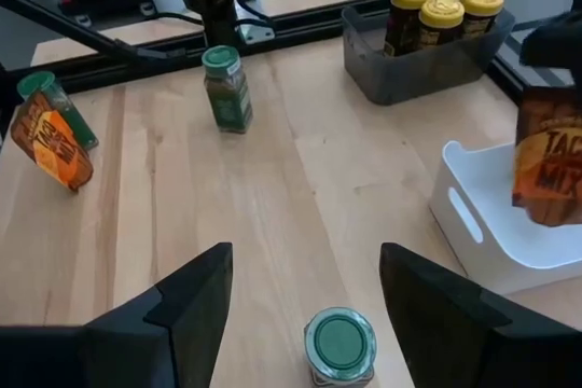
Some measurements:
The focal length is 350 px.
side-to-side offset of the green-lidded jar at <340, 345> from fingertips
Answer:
3.1cm right
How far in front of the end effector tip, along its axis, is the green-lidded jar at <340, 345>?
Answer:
7.5cm
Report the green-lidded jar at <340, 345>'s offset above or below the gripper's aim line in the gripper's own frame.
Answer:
10.8cm down
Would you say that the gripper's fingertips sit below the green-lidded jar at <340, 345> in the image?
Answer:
no
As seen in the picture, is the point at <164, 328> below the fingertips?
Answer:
yes
